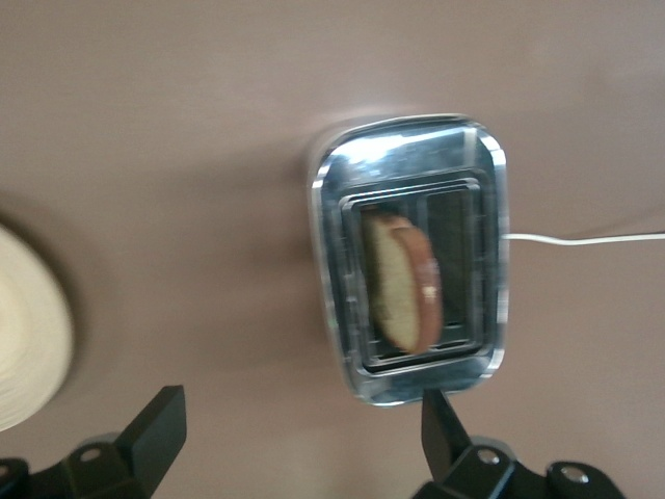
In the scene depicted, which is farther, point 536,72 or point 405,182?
point 536,72

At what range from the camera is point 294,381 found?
0.556 metres

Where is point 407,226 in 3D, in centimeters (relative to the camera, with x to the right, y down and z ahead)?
(5.4, -1.9, 30.0)

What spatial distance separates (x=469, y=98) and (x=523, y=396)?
0.443m

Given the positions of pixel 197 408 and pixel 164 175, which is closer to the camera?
pixel 164 175

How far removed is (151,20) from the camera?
41.3 cm

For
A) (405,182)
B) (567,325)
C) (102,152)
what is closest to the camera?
(405,182)

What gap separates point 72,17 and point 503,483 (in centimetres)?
52.6

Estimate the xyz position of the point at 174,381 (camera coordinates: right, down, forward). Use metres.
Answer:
(-0.216, 0.174, 0.537)

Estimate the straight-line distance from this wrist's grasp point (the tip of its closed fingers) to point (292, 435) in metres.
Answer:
0.470

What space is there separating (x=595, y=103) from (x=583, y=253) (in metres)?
0.194

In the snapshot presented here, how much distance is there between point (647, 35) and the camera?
47.0 centimetres

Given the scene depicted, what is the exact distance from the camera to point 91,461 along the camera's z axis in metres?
0.103

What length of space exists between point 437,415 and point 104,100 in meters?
0.466

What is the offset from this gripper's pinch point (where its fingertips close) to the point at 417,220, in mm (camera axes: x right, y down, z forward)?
(77, -84, 161)

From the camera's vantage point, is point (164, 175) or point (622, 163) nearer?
point (164, 175)

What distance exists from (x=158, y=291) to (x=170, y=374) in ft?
0.393

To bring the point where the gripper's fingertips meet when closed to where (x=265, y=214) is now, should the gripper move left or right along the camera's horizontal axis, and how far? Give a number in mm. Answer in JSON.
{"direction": "left", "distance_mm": 73}

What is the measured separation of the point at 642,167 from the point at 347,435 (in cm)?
54.5

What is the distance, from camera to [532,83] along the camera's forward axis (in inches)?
18.61

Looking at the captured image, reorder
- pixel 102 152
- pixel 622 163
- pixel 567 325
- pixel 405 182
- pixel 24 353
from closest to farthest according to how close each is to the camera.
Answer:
pixel 405 182 < pixel 102 152 < pixel 24 353 < pixel 622 163 < pixel 567 325

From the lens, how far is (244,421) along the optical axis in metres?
0.567

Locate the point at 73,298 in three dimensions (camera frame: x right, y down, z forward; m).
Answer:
(-0.323, 0.059, 0.492)

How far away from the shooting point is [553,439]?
2.091 feet

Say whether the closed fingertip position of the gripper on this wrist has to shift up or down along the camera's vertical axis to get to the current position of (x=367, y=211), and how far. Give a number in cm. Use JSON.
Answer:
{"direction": "up", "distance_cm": 9.1}

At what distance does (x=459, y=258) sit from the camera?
0.352m

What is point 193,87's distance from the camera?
0.436 m
